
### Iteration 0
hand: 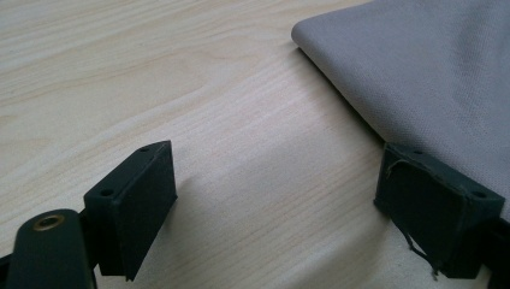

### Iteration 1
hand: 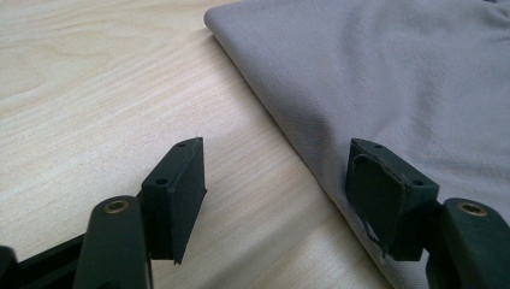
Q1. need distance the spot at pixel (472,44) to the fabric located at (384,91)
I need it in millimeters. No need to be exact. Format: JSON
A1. {"result_mm": 88}

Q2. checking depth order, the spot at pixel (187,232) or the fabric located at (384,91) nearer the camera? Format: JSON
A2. {"result": "spot at pixel (187,232)"}

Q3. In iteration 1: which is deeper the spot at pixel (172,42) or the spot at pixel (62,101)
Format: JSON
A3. {"result": "spot at pixel (172,42)"}

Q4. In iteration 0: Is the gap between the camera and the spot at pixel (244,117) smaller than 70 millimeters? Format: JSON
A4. {"result": false}

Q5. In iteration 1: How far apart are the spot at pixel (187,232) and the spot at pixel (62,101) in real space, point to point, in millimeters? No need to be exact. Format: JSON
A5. {"result_mm": 93}

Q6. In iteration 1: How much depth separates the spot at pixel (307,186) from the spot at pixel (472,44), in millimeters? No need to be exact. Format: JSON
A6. {"result_mm": 36}

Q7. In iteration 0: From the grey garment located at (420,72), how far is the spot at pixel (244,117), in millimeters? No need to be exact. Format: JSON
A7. {"result_mm": 81}

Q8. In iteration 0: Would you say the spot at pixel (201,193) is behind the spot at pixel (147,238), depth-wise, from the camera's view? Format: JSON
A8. {"result": true}

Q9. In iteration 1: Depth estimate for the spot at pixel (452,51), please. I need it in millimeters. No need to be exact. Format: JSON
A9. {"result_mm": 153}

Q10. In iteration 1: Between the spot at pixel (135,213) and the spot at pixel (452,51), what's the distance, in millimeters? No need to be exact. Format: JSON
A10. {"result_mm": 185}

